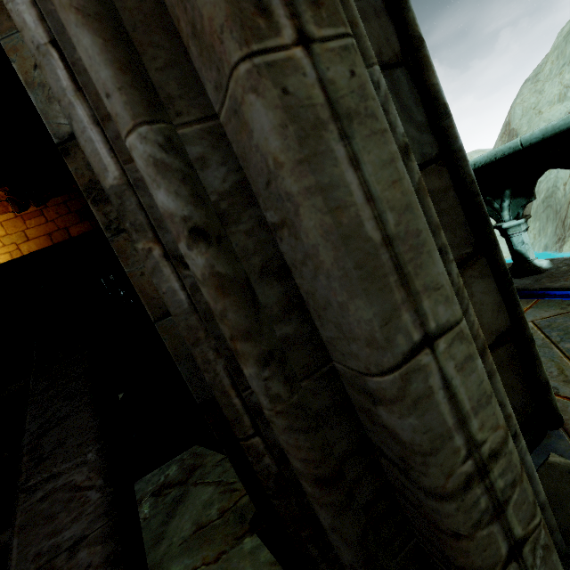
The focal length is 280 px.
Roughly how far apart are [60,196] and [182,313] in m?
8.06

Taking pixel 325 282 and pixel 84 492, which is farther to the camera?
pixel 84 492

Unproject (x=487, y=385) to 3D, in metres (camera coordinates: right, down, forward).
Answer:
(0.40, 0.20, 0.56)

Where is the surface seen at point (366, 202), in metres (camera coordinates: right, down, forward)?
(0.14, -0.14, 0.47)

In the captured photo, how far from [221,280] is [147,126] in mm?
281

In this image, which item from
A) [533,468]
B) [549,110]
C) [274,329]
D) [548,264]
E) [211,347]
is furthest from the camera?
[549,110]

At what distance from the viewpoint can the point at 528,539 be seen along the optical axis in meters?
0.58

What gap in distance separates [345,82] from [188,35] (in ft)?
0.95

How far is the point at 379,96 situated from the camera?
643 mm

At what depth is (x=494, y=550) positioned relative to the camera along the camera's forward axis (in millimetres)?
547

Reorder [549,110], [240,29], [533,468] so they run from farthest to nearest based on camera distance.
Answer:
[549,110] → [533,468] → [240,29]

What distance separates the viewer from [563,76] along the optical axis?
716 inches

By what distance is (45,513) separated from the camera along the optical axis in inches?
41.6

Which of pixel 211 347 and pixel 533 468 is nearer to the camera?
pixel 211 347

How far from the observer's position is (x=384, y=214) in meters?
0.48

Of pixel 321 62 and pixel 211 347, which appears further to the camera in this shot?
pixel 211 347

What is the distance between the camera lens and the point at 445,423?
1.69 feet

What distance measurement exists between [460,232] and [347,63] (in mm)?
1082

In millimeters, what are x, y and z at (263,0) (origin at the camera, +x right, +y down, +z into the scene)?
(-32, -421, 422)

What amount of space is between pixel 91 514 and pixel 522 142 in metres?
3.62

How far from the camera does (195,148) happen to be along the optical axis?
1.74 feet

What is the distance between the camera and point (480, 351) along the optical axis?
0.72 meters

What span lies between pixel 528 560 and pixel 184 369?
1.00m
